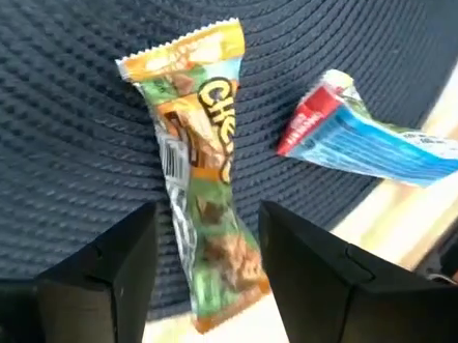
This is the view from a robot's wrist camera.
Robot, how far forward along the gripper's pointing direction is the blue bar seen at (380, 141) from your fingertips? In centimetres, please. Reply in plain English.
Only counting the approach direction, the blue bar seen at (380, 141) is forward of the fingertip plane by 4.3 cm.
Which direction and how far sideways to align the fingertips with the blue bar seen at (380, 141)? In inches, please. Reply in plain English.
The left/right displacement of the blue bar seen at (380, 141) relative to the tool tip is 3.0 in to the right.
